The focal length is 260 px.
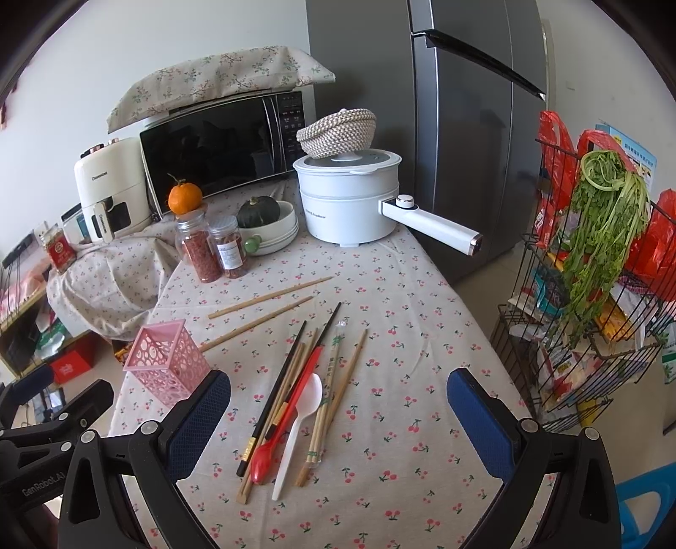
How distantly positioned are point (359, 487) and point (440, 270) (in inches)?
27.64

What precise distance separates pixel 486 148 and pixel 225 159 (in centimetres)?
73.1

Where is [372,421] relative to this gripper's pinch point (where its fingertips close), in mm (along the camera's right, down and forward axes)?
(36, 105, 143)

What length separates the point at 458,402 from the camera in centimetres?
9.4

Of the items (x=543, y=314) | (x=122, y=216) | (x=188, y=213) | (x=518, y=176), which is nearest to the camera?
(x=543, y=314)

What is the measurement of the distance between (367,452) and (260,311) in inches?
11.25

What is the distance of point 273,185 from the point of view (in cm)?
71.2

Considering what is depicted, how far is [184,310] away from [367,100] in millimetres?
724

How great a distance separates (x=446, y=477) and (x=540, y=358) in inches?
11.40

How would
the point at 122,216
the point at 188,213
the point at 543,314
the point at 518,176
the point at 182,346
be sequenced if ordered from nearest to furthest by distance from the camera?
the point at 182,346
the point at 543,314
the point at 188,213
the point at 122,216
the point at 518,176

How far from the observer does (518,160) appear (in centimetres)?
70.3

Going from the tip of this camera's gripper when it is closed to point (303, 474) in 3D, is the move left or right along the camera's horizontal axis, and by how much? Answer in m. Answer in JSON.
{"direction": "left", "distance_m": 0.039}

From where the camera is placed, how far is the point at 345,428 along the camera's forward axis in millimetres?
268

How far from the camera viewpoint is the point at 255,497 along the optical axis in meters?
0.204

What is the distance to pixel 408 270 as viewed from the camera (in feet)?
1.597

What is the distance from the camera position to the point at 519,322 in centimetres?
44.6

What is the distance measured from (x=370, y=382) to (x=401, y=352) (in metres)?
0.064

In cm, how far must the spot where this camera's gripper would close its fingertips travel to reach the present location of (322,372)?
21.3

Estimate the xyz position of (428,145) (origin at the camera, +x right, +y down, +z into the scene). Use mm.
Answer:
(209, -359, 513)

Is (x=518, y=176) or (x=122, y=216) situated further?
(x=518, y=176)

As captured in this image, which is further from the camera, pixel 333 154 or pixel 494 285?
pixel 494 285

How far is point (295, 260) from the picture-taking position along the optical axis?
1.761 ft

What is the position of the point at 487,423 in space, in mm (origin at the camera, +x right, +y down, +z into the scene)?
(50, 43, 70)

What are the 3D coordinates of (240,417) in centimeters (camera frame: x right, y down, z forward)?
(-12.4, 14.9, 28.2)

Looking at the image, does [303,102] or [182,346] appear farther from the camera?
[303,102]

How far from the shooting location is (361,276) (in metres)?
0.481

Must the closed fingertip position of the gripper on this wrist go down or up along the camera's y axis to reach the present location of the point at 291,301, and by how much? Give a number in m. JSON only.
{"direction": "up", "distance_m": 0.029}
